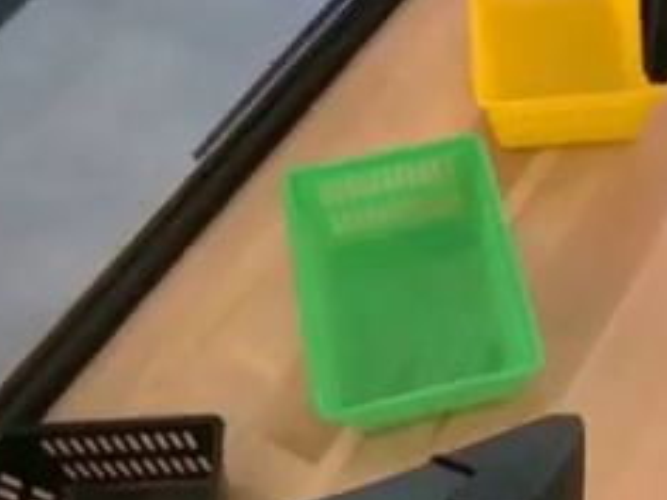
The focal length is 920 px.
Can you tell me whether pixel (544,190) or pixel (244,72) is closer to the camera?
pixel (544,190)

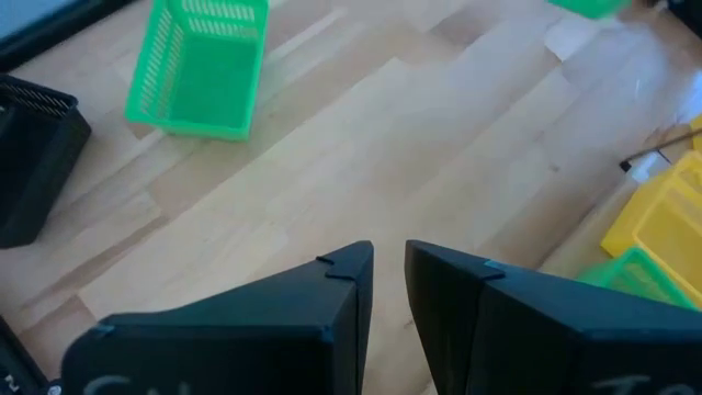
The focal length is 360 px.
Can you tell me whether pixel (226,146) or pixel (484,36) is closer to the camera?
pixel (226,146)

